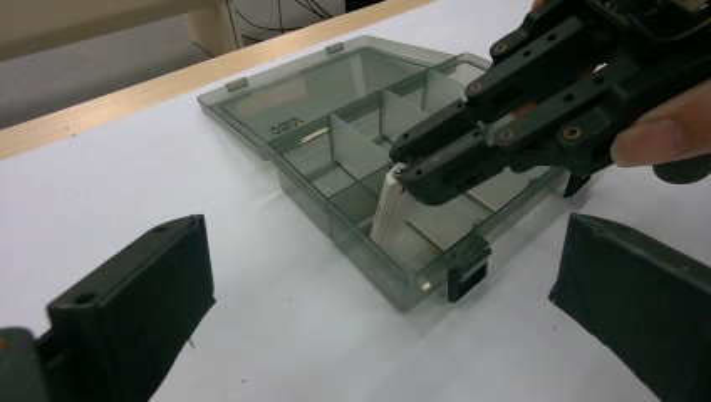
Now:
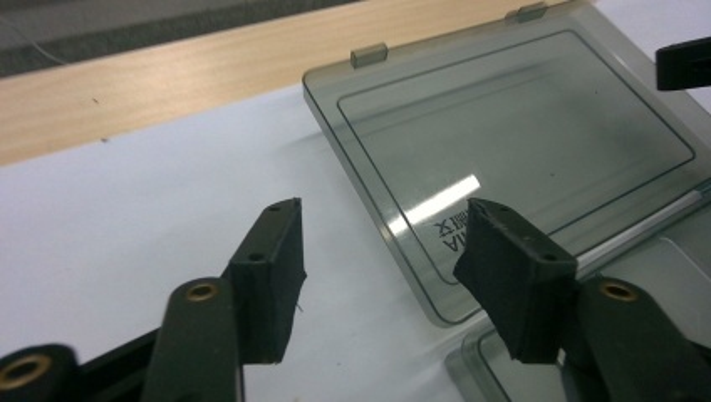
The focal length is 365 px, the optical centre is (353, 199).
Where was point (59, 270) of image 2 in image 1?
[44, 192]
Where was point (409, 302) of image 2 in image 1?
[256, 174]
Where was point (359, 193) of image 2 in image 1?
[227, 130]
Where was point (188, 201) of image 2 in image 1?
[124, 153]
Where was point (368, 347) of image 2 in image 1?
[229, 195]
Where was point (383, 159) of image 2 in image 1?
[245, 117]
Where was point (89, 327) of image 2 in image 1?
[63, 211]
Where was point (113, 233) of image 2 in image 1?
[77, 172]
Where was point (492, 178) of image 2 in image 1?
[312, 116]
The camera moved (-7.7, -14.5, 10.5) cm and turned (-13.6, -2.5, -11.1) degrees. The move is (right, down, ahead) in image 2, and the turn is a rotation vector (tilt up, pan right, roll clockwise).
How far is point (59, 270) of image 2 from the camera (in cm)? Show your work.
Same point in image 1: (44, 192)
Lens distortion: small
Without the rotation = (44, 192) rotated by (13.6, 2.5, 11.1) degrees = (71, 46)
Shift in y = 46 - 270 = -224 px
Pixels from centre = 46 - 199 = -153 px
Depth = (focal length * move down - pixels from centre * move ahead) / shift = (365 * (-14.5) - (-153) * 10.5) / (-224) = (-5292.5 - (-1606.5)) / (-224) = -3686 / (-224) = 16.5 cm
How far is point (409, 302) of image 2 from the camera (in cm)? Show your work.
Same point in image 1: (256, 174)
Lens distortion: small
Without the rotation = (256, 174) rotated by (13.6, 2.5, 11.1) degrees = (284, 67)
Shift in y = 67 - 302 = -235 px
Pixels from centre = 67 - 199 = -132 px
Depth = (focal length * move down - pixels from centre * move ahead) / shift = (365 * (-14.5) - (-132) * 10.5) / (-235) = (-5292.5 - (-1386)) / (-235) = -3906.5 / (-235) = 16.6 cm
